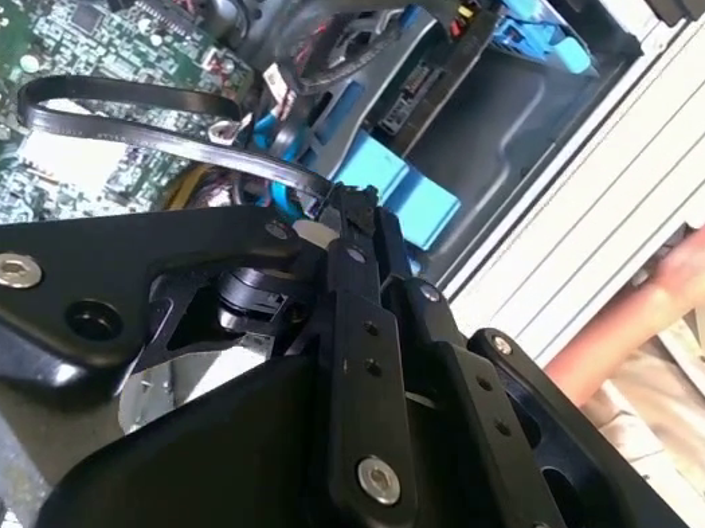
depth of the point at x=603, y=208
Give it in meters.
0.444m
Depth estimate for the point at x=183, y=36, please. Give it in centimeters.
28.1cm
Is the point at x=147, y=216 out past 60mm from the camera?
Yes
